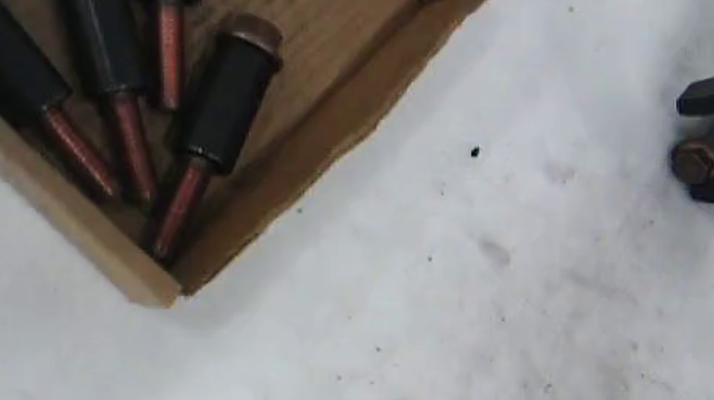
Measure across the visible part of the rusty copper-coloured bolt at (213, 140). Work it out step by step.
Physical size ≈ 1.7 cm
Endpoints: (182, 126), (240, 152)
Apparent size = sqrt((240 - 182)^2 + (152 - 126)^2) = 64 px
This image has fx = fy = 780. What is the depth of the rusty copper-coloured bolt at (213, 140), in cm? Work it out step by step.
Depth = focal length * physical size / apparent size = 780 * 1.7 / 64 = 20.7 cm
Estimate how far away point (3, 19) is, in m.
0.189
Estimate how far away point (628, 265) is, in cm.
32.2
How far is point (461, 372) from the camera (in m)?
0.282
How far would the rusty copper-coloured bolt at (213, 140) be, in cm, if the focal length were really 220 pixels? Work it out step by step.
Depth = focal length * physical size / apparent size = 220 * 1.7 / 64 = 5.8 cm
